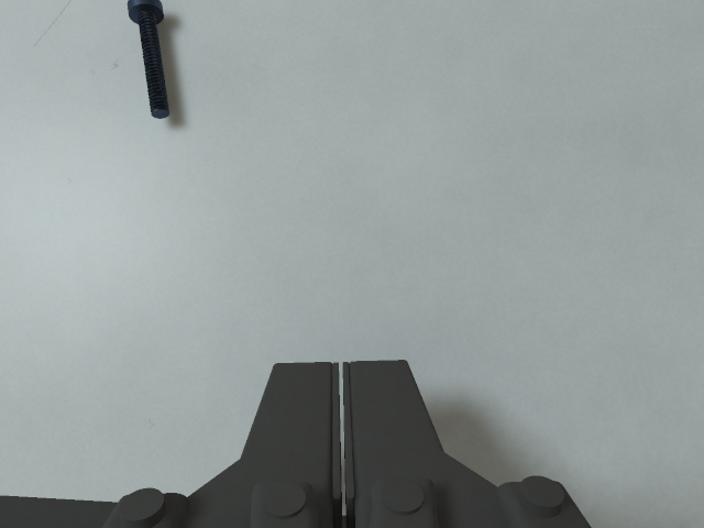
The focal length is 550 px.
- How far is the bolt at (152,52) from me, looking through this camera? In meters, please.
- About 0.121 m.
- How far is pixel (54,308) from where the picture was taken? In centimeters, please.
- 11.6 cm.
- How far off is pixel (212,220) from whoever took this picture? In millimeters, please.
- 118 mm or so.
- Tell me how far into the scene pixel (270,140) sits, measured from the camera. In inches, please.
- Close to 4.8 in.
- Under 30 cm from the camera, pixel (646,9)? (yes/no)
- yes
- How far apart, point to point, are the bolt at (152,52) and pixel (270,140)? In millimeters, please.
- Somewhere around 32 mm.
